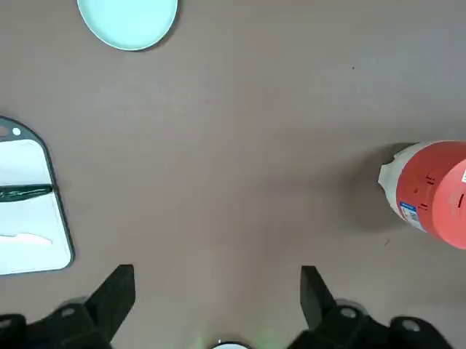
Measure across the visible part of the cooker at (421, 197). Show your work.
Actual size ≈ 16.8 cm
Endpoints: (421, 142), (421, 230)
Apparent size = 230 - 142 = 88 px
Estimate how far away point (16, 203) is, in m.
0.63
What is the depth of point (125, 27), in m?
0.54
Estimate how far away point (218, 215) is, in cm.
63.8
